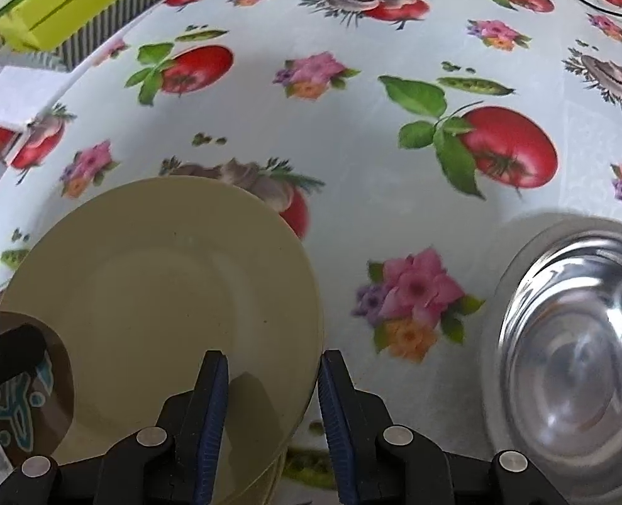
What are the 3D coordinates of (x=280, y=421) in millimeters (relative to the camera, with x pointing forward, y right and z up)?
(115, -9, -54)

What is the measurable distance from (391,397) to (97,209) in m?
0.158

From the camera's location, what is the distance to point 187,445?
7.3cm

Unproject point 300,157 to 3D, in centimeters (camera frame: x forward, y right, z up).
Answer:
(22.4, -0.5, 5.6)

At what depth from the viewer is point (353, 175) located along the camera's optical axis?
21.3 cm

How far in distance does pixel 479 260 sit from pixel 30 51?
0.523 metres

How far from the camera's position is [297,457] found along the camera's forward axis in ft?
0.494

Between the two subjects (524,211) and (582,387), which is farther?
(524,211)

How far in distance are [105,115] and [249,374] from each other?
0.877ft

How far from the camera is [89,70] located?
31.6 cm

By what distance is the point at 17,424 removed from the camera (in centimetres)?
11.7

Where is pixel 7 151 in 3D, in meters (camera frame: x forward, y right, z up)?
(0.702, -0.724, 0.256)

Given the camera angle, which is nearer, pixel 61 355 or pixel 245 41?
pixel 61 355

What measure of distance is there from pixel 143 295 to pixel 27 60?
1.483ft

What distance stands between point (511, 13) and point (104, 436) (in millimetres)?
440

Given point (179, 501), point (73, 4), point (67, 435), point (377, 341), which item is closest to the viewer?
point (179, 501)

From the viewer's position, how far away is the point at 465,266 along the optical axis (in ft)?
0.590

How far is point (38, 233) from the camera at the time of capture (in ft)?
0.762

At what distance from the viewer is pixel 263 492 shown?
0.451 ft

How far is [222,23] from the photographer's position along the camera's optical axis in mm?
318

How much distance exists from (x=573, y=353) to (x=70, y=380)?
0.232 m

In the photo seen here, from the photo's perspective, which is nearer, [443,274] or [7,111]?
[443,274]

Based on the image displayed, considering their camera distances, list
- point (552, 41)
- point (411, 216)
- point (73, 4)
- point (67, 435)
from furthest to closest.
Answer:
point (73, 4) > point (552, 41) > point (411, 216) > point (67, 435)
